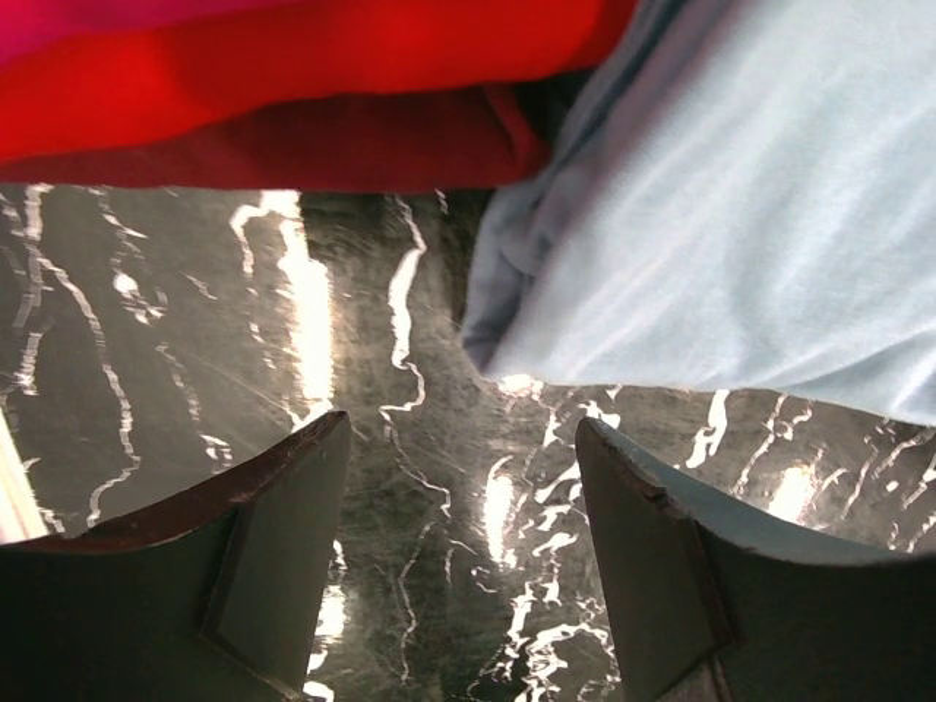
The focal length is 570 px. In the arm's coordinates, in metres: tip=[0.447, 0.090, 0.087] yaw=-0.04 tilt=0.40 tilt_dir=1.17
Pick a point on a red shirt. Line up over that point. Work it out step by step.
Red shirt: pixel (294, 88)
Where the gripper would land: (435, 316)
Gap right in the picture ≈ -0.035 m
Gap up in the picture ≈ 0.081 m
Picture right, in the arm's axes = (cos(yaw), sin(yaw)) = (cos(-0.04), sin(-0.04)) = (0.999, -0.040)
Picture up, in the arm's axes = (-sin(yaw), cos(yaw)) = (0.040, 0.999)
Move = gap right × picture right + gap up × picture up = -0.035 × (0.999, -0.040) + 0.081 × (0.040, 0.999) = (-0.032, 0.082) m
Target = tip + move = (0.447, 0.090) + (-0.032, 0.082) = (0.415, 0.172) m
Distance to move = √((-0.032)² + 0.082²) = 0.088 m
Already lined up (within 0.02 m)? 0.088 ≥ 0.02, so no
